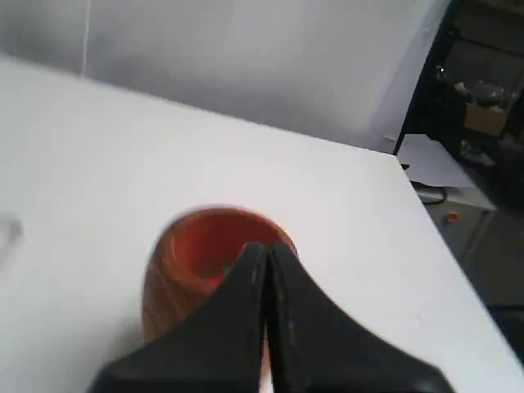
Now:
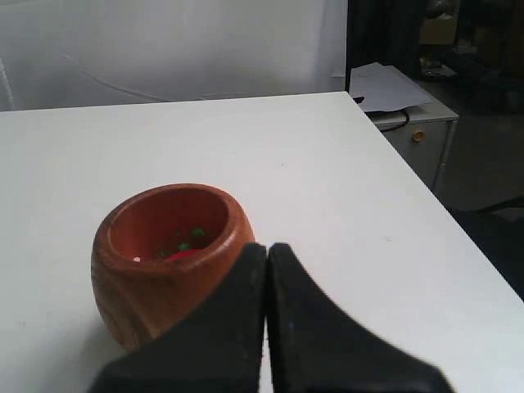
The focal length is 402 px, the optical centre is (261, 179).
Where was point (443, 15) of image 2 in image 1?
[495, 107]
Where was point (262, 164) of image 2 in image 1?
[304, 206]
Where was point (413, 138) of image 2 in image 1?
[446, 218]
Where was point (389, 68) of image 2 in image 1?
[435, 143]
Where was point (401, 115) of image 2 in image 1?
[439, 192]
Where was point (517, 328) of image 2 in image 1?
out of view
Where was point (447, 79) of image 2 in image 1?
[485, 168]
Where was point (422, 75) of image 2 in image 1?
[460, 157]
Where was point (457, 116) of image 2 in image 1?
[494, 209]
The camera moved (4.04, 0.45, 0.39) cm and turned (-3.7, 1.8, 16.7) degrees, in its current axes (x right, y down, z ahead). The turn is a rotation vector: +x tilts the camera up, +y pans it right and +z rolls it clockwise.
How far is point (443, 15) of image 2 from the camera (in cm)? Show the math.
Same point in image 1: (495, 107)
Lens distortion: small
With the camera's turn undone = (495, 107) rotated by (3.7, -1.8, -16.7) degrees = (449, 19)
Disparity in x = 449 − 443 = 6 px, too small to triangulate
Depth by eye ≈ 273.4 cm
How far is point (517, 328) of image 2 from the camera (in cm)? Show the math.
Same point in image 1: out of view, so can't triangulate
Depth by eye ≈ 30.9 cm
